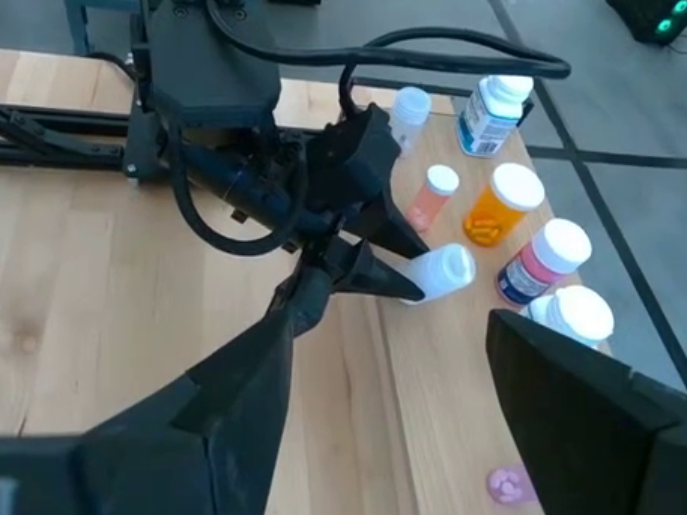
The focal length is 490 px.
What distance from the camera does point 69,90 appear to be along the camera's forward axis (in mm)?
611

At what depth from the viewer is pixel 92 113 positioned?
0.576 meters

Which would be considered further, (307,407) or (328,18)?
(328,18)

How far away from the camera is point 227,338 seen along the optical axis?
0.488 meters

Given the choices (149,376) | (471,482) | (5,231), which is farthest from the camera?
(5,231)

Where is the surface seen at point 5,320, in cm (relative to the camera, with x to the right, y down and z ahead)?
(-31.6, 5.9, 44.8)

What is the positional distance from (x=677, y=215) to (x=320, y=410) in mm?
2088

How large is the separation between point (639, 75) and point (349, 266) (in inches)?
114.81

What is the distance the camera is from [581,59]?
2.509 m

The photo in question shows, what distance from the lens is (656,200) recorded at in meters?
2.005

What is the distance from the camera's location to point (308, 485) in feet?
1.418

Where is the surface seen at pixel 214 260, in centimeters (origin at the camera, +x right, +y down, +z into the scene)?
(-14.2, 0.3, 53.0)

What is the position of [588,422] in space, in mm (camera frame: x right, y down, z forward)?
(35, 24, 69)

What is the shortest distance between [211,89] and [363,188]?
10.5 centimetres

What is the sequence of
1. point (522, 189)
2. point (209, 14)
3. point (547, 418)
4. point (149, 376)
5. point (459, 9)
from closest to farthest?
1. point (547, 418)
2. point (209, 14)
3. point (522, 189)
4. point (149, 376)
5. point (459, 9)

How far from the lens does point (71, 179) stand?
0.544 metres

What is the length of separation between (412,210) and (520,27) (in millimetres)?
2576

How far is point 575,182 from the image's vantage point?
1.953m

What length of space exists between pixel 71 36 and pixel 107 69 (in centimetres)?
137.6

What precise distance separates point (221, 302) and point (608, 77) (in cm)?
265.5

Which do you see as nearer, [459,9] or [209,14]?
[209,14]

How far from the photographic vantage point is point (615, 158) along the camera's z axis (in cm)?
210.5

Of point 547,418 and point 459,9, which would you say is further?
point 459,9
